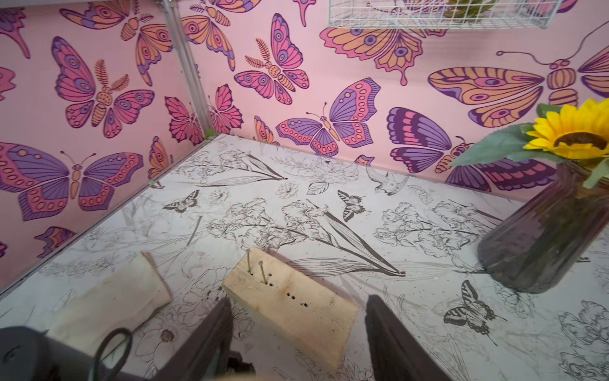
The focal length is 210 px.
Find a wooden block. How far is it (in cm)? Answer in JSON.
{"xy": [303, 310], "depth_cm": 31.2}
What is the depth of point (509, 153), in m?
0.268
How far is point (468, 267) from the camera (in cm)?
39.1
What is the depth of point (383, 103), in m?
0.537
